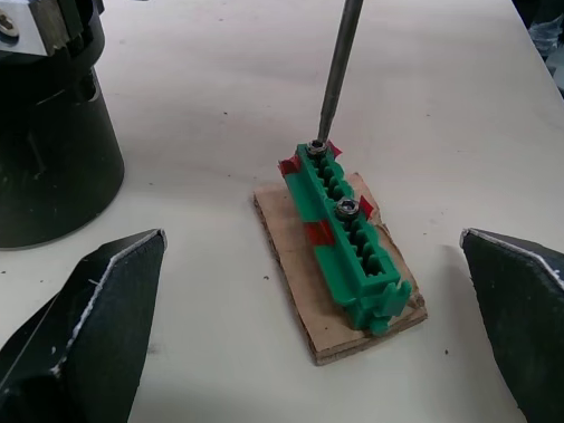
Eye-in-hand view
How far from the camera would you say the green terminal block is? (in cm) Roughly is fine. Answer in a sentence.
The camera is 8 cm from the green terminal block.
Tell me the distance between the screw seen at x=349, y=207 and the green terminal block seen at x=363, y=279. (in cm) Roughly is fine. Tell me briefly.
roughly 2 cm
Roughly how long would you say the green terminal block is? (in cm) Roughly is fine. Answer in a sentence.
It comes to about 5 cm.
